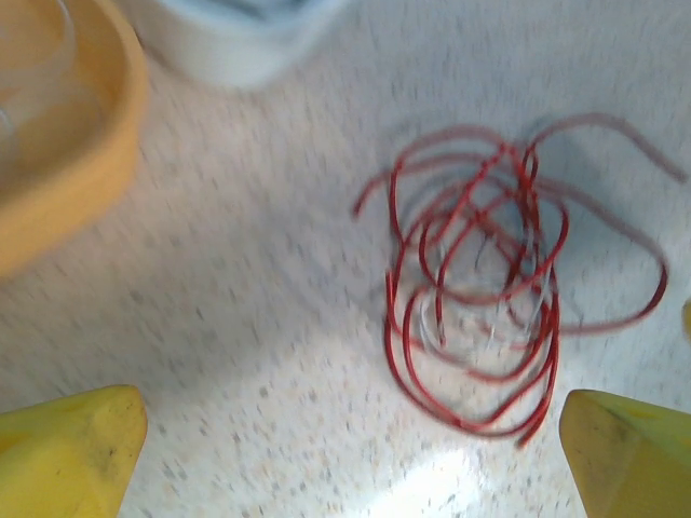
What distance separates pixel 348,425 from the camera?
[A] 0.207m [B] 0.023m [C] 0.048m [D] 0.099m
A
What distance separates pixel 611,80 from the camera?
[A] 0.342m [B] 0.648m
A
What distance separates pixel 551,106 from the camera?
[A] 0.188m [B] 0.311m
B
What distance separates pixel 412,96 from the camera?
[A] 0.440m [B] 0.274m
B
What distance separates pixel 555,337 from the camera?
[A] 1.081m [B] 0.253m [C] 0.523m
B
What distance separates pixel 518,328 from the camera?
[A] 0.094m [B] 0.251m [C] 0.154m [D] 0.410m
B
